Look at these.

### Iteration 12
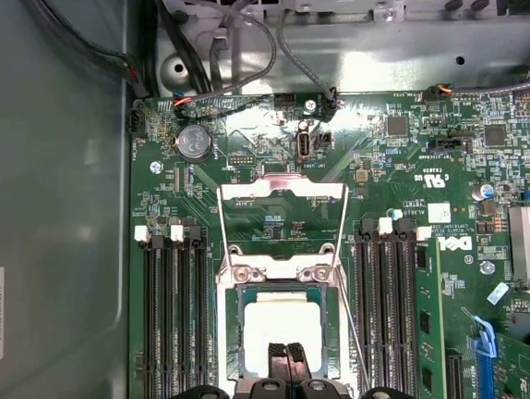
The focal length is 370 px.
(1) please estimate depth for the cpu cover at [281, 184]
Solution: 166 mm
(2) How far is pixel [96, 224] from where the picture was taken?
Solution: 184 mm

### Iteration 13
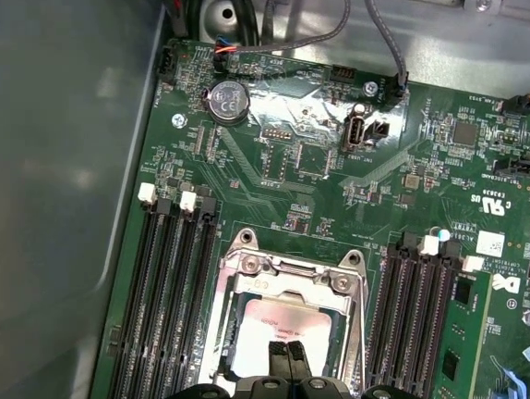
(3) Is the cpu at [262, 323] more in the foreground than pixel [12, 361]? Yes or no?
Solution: No

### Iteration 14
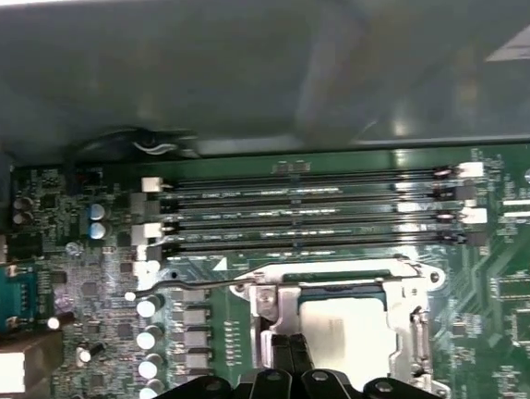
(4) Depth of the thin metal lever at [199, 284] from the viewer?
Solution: 168 mm
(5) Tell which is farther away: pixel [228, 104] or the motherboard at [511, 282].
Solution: The motherboard at [511, 282]
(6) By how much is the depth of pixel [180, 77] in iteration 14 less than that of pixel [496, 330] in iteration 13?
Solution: 92 mm

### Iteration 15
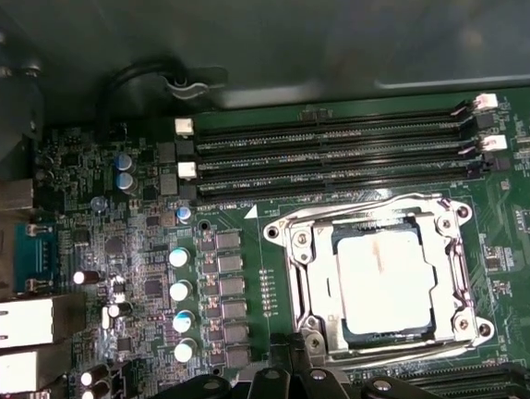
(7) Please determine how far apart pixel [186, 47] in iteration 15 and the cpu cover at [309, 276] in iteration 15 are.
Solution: 109 mm
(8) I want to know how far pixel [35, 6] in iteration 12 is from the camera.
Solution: 134 mm
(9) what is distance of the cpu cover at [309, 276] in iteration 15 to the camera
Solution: 167 mm
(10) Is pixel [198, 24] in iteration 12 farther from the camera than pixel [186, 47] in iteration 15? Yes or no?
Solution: Yes
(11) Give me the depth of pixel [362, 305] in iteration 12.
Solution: 208 mm
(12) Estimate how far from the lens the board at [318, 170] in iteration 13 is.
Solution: 187 mm
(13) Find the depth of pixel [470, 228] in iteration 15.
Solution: 179 mm
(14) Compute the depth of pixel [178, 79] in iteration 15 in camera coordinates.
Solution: 157 mm
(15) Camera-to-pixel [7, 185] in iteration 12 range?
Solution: 122 mm
